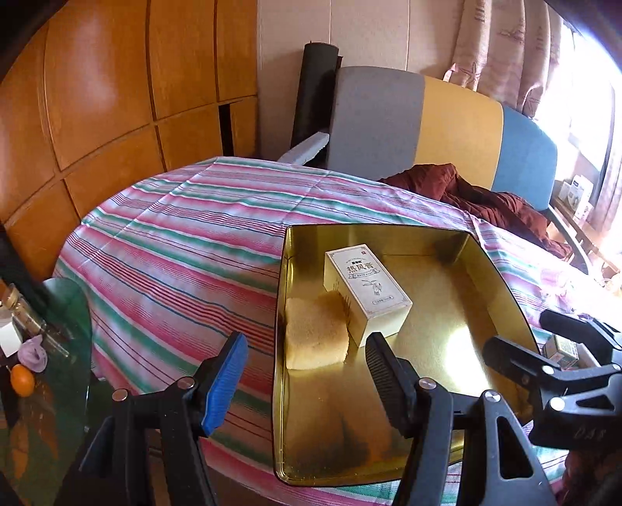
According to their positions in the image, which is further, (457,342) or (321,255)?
(321,255)

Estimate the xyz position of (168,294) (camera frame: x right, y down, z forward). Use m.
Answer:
(-0.181, 0.029, 0.278)

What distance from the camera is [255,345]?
9.24 inches

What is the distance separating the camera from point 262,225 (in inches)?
15.05

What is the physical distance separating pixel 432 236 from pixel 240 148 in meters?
1.10

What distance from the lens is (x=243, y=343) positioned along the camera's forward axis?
11.2 cm

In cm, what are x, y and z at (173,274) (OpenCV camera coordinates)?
(-18.8, 0.3, 30.4)

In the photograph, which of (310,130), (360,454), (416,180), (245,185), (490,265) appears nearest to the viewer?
(360,454)

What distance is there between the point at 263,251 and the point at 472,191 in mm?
600

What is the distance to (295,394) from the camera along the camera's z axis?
0.20m

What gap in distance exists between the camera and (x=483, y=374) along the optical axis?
7.73 inches

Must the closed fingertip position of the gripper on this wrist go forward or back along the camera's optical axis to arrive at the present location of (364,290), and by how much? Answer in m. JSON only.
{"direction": "forward", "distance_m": 0.088}

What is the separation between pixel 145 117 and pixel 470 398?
0.94 meters

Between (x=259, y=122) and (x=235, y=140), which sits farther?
(x=259, y=122)

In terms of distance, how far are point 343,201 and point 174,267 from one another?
321 millimetres

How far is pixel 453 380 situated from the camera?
0.20m

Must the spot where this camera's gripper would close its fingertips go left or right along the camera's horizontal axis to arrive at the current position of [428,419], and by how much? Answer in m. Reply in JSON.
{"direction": "right", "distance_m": 0.038}

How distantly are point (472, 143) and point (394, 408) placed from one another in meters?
1.07

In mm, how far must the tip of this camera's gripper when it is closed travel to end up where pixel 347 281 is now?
107

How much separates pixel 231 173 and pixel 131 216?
0.27 meters

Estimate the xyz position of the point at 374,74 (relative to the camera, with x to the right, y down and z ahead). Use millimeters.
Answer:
(287, -825, 718)

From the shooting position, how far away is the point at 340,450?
0.16 metres

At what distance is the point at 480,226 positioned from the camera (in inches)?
16.85

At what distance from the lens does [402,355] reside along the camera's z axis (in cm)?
22.2

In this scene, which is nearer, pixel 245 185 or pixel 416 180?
pixel 245 185

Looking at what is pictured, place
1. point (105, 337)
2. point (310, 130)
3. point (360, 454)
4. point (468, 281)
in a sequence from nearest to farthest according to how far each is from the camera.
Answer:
point (360, 454)
point (105, 337)
point (468, 281)
point (310, 130)

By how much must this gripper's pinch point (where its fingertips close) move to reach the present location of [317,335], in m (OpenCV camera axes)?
(0.011, 0.020, 0.072)
